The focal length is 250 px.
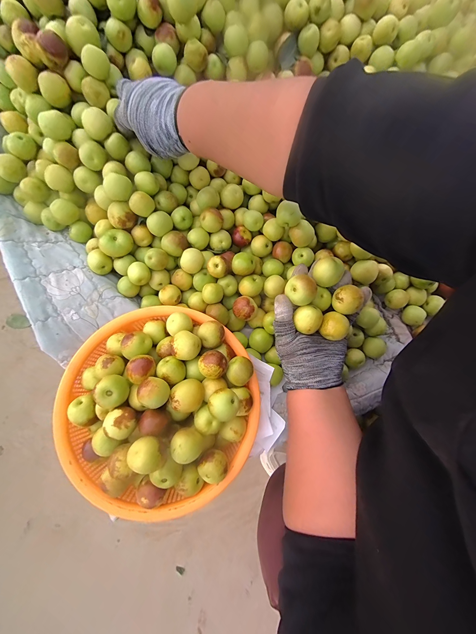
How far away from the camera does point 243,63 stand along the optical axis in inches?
15.66

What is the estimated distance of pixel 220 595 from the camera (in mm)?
699

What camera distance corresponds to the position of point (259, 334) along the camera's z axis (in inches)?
16.16

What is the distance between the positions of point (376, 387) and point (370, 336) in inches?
3.31

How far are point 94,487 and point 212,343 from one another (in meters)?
0.230

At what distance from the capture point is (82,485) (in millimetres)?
303

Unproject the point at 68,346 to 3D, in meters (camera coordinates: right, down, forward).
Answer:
(-0.257, 0.044, 0.375)

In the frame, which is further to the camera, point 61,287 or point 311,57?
point 311,57

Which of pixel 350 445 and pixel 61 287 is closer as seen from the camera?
pixel 350 445

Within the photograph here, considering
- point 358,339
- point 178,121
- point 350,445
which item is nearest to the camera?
point 350,445

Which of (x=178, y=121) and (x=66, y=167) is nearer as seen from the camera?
(x=178, y=121)

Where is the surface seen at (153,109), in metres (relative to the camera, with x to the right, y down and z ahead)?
(-0.104, -0.256, 0.304)

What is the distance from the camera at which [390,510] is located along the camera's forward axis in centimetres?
17.3

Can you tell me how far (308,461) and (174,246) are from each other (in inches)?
13.74

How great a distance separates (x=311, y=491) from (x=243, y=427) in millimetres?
106

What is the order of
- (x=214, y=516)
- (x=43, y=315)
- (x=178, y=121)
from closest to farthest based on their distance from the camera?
(x=178, y=121) < (x=43, y=315) < (x=214, y=516)

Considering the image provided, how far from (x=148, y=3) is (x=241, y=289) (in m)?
0.426

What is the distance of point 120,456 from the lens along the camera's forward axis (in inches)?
11.09

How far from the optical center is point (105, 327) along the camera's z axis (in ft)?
1.161

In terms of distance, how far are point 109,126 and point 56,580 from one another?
4.327 feet

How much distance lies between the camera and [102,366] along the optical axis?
1.033 ft

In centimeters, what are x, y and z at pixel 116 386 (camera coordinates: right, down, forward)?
(-14.6, 8.4, 29.7)

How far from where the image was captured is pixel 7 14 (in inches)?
14.22
